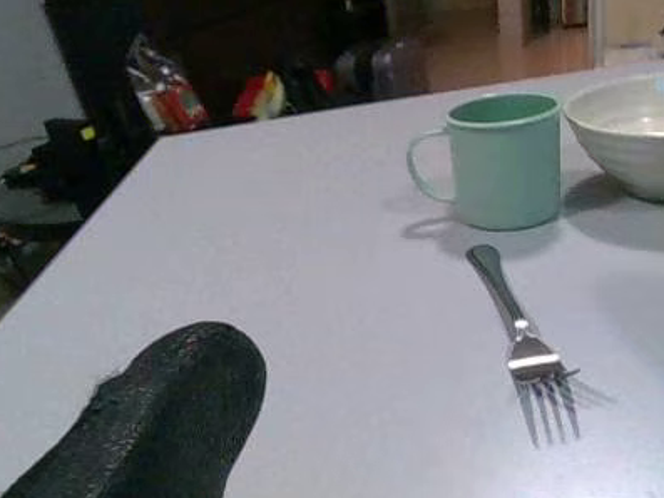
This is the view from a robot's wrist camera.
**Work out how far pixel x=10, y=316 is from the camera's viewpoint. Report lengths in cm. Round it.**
48 cm.

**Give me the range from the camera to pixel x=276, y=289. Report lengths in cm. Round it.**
44 cm.

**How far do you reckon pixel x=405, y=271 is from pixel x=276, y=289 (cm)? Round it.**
8 cm.

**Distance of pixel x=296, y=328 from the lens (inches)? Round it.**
15 in.

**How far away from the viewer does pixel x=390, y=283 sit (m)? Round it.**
0.41 m.

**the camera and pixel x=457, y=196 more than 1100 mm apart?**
Nope.

